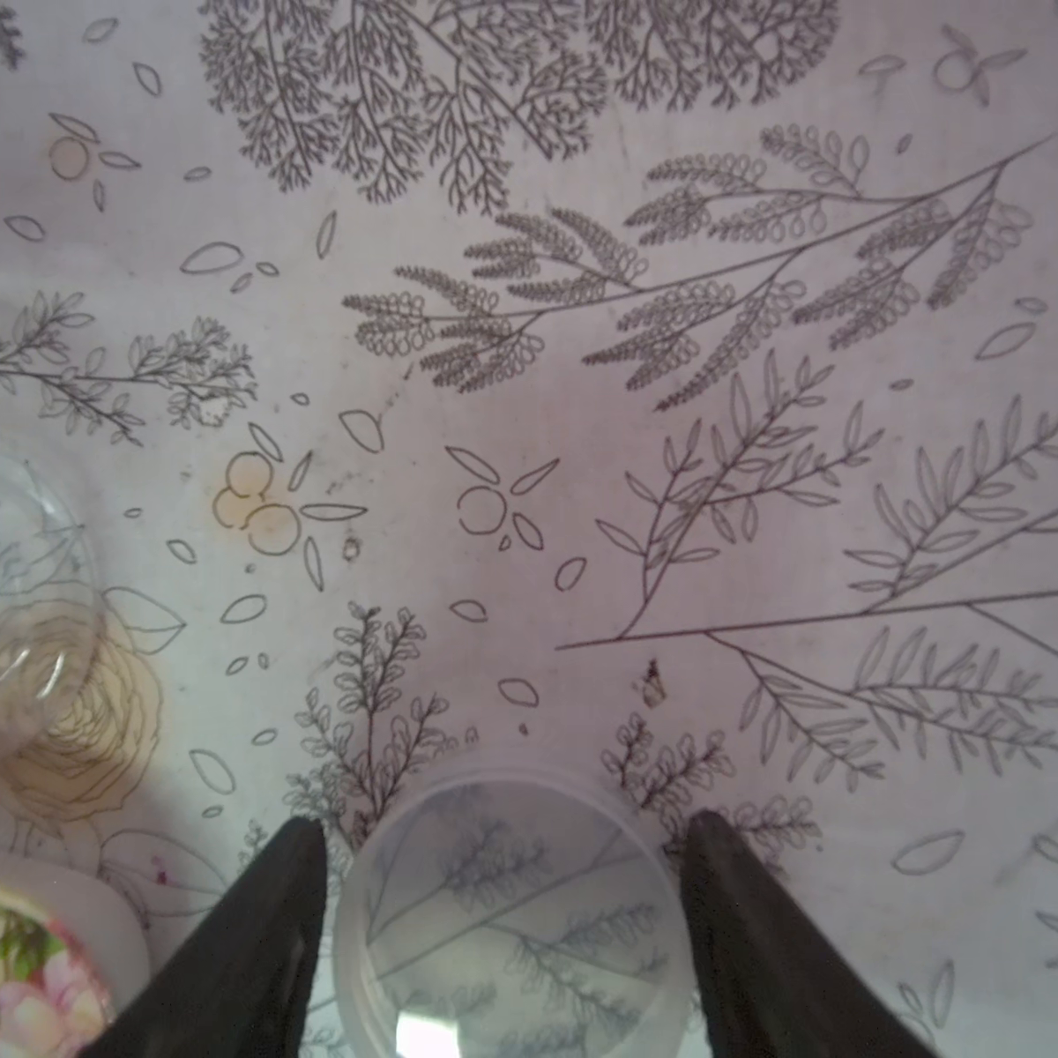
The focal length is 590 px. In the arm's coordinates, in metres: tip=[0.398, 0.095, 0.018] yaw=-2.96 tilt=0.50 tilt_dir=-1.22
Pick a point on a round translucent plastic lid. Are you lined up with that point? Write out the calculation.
Round translucent plastic lid: at (511, 945)
Spot straight below the gripper: (505, 836)
Error right in the picture ≈ 0.001 m
Error up in the picture ≈ -0.017 m
Picture right, in the arm's axes = (cos(yaw), sin(yaw)) = (cos(-2.96), sin(-2.96)) = (-0.984, -0.181)
Picture up, in the arm's axes = (-sin(yaw), cos(yaw)) = (0.181, -0.984)
Move = error right · picture right + error up · picture up = 0.001 · (-0.984, -0.181) + (-0.017) · (0.181, -0.984) = (-0.004, 0.017) m
Goal = tip + move = (0.398, 0.095) + (-0.004, 0.017) = (0.394, 0.112) m
Length of the move = √((-0.004)² + 0.017²) = 0.017 m
Lined up (within 0.02 m)? 0.017 < 0.02, so yes
